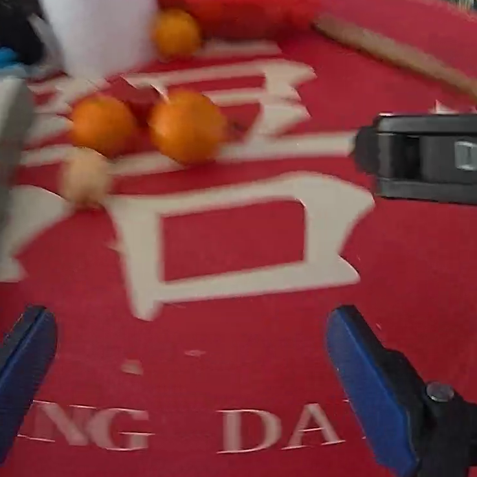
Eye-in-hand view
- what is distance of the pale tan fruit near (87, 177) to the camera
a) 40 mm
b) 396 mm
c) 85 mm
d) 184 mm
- d
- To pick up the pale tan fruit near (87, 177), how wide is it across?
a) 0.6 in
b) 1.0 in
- b
